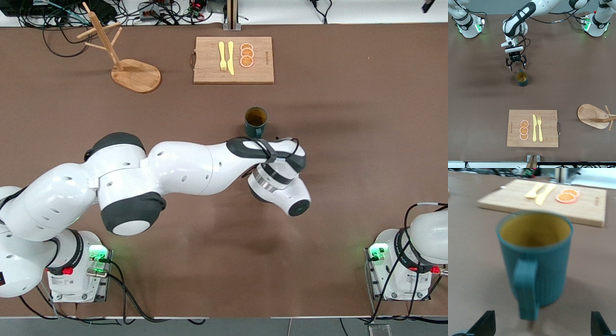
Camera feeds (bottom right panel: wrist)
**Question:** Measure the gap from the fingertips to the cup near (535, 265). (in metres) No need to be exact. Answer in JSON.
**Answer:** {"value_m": 0.06}

